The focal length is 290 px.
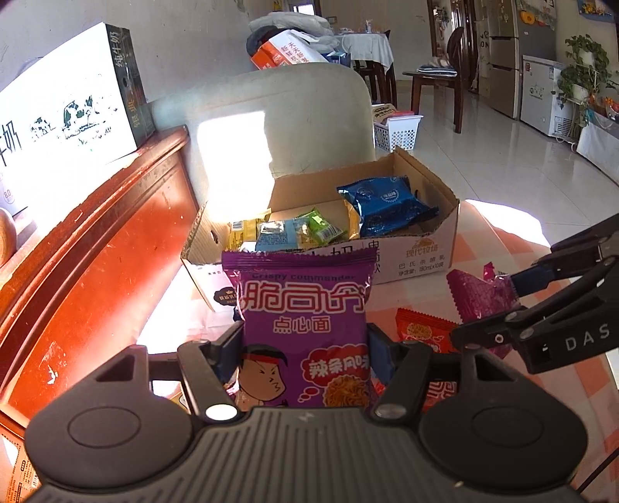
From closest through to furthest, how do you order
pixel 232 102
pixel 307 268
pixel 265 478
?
pixel 265 478, pixel 307 268, pixel 232 102

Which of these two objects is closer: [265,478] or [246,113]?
[265,478]

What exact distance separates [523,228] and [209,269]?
1.484ft

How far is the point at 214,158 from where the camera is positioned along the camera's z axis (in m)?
0.43

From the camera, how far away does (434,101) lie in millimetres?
2481

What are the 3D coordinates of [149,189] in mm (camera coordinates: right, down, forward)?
(-210, -96, 339)

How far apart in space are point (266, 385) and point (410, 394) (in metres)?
0.07

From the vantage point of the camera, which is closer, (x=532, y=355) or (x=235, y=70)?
(x=532, y=355)

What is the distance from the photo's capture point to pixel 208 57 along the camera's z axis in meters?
1.11

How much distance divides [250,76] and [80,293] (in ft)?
1.20

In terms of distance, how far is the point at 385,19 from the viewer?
10.059 ft

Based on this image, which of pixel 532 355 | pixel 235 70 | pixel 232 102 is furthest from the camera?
pixel 235 70

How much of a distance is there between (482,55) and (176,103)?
3.96 metres

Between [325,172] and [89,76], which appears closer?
[89,76]

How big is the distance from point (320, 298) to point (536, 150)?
2.26 metres

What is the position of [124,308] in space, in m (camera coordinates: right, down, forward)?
(-0.211, 0.056, 0.286)

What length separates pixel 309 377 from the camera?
0.395 ft

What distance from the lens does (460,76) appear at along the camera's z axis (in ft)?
4.78

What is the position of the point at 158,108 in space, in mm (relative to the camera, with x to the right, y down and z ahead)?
(-244, -253, 386)

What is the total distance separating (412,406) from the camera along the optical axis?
6.0 centimetres

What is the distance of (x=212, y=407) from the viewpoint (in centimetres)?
6.1

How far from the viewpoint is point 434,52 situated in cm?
331.7

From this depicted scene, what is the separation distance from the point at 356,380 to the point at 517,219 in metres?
0.43
